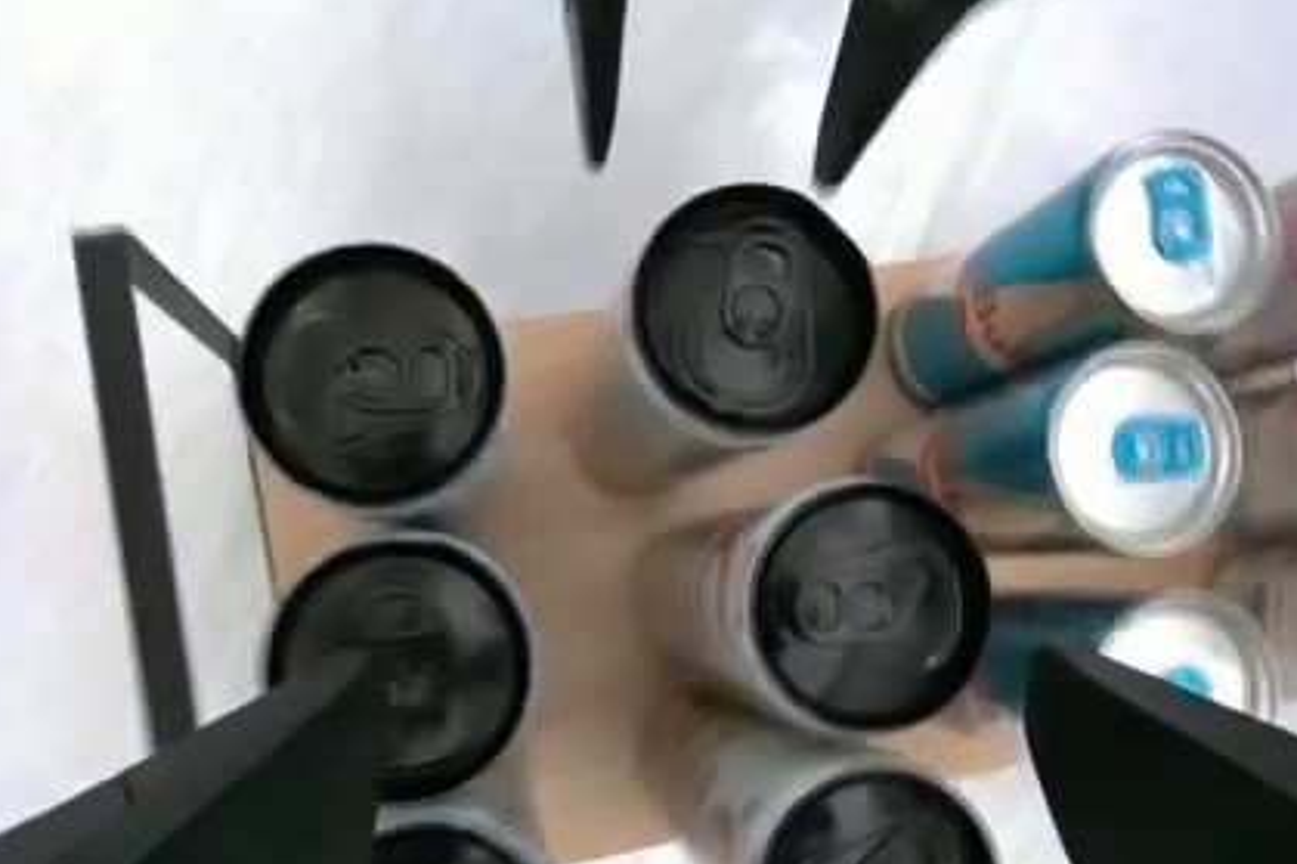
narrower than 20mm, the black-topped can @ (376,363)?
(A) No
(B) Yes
(A) No

